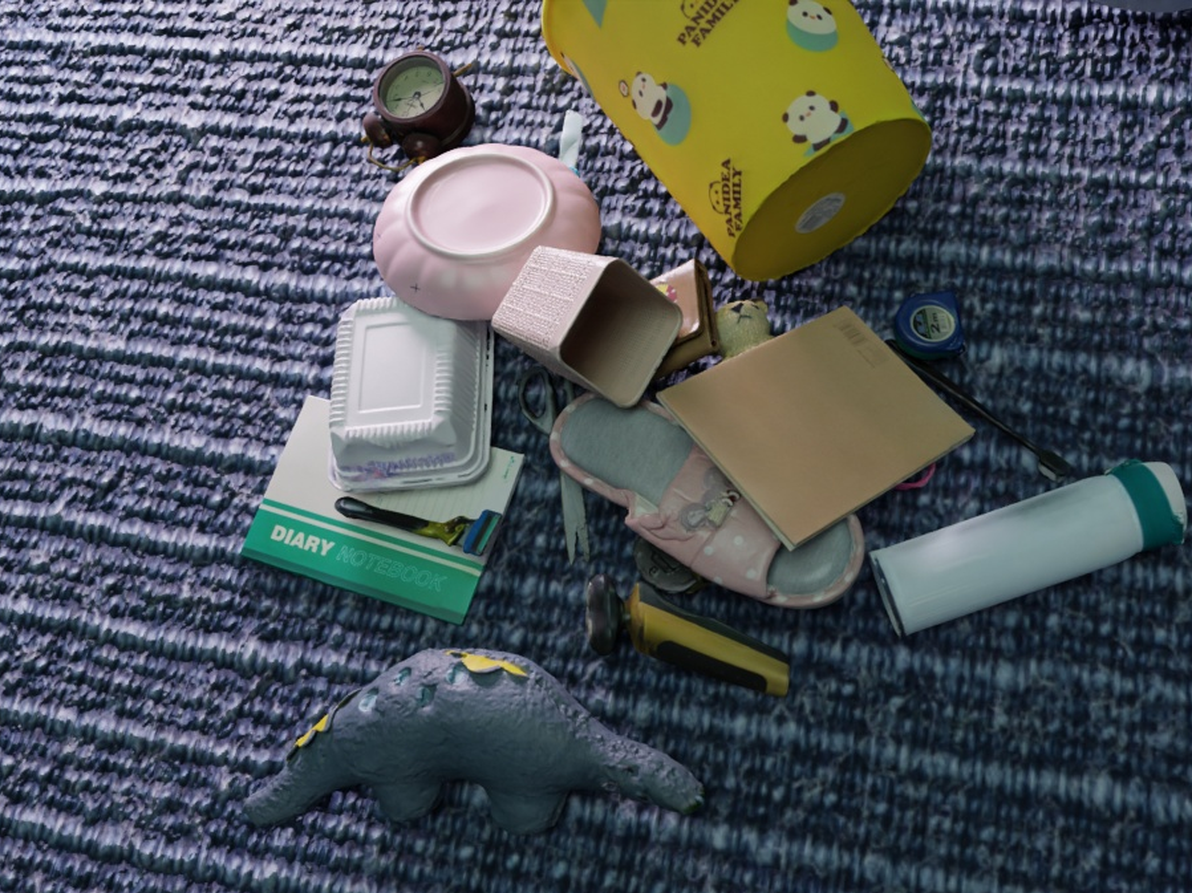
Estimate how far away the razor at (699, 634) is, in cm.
90.8
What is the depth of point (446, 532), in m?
0.969
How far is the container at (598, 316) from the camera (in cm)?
93.8
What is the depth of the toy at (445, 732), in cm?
89.3
